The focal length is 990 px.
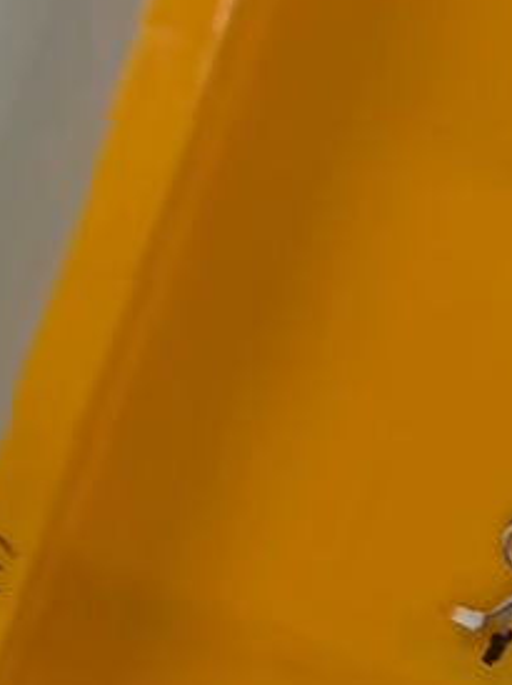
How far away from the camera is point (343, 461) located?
0.922 ft

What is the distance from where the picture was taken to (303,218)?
0.269 meters

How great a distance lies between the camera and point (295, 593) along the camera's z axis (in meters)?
0.289

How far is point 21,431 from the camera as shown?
0.215 m

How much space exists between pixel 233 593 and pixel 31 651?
6.2cm

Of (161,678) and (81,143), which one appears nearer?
(81,143)

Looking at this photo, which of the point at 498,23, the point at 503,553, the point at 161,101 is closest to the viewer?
the point at 161,101

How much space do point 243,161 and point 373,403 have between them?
7.5 centimetres

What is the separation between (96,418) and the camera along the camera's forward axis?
0.744ft

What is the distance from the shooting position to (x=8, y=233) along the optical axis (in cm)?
27.5

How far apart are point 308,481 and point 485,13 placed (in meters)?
0.134

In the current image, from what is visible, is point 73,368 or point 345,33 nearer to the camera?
point 73,368

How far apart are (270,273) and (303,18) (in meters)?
0.065

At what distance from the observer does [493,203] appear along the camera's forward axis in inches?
10.49

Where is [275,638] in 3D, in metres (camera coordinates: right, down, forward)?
(0.006, 0.089, 0.292)

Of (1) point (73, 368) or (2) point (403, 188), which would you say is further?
(2) point (403, 188)

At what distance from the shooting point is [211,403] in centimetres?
27.9

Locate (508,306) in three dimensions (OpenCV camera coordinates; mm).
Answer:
(70, -10, 272)

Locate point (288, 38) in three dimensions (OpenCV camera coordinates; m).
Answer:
(0.009, -0.077, 0.261)

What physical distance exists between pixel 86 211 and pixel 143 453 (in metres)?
0.097

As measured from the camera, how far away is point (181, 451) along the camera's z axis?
282 millimetres

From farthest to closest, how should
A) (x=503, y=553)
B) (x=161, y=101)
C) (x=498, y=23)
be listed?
(x=503, y=553), (x=498, y=23), (x=161, y=101)

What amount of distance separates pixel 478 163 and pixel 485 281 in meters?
0.031
